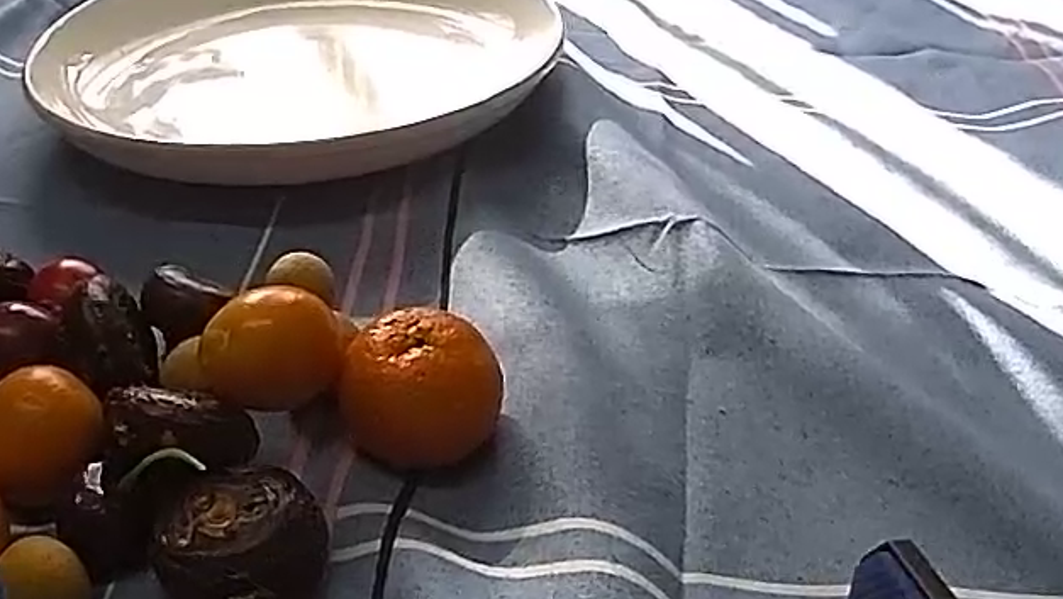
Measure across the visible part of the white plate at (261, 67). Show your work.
Real size: about 24.9 cm
Edge pixels: (24, 79), (556, 52)
Size in the image = sqrt((556 - 24)^2 + (79 - 52)^2) = 533 px
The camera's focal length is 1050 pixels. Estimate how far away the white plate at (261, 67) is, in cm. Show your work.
Distance = focal length * real size / size in the image = 1050 * 24.9 / 533 = 49.1 cm
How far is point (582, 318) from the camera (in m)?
0.34
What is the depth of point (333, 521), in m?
0.27
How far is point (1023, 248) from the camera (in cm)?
37.0
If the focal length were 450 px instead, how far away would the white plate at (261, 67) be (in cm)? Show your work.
Distance = focal length * real size / size in the image = 450 * 24.9 / 533 = 21.0 cm
